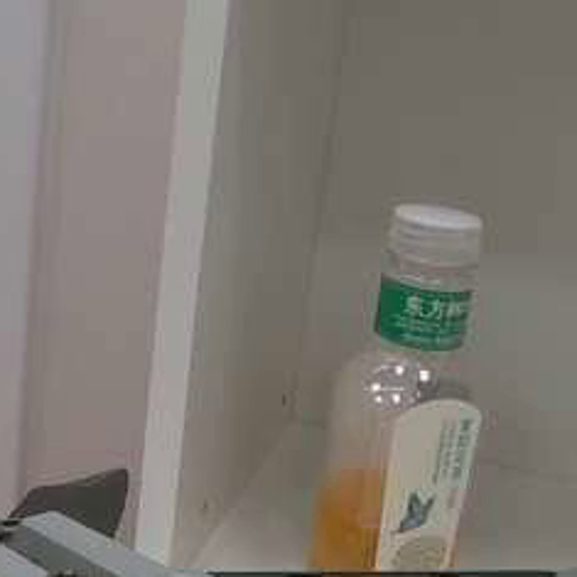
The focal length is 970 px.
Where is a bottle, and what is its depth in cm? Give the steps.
Location: (403, 418)
Opposite edges: (333, 382), (467, 399)
Apparent size = sqrt((467 - 333)**2 + (399 - 382)**2) = 135 px
Physical size ~ 6.1 cm
Depth = focal length * physical size / apparent size = 970 * 6.1 / 135 = 43.8 cm
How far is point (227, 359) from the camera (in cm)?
49.1
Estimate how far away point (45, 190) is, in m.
0.703
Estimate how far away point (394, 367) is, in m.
0.425
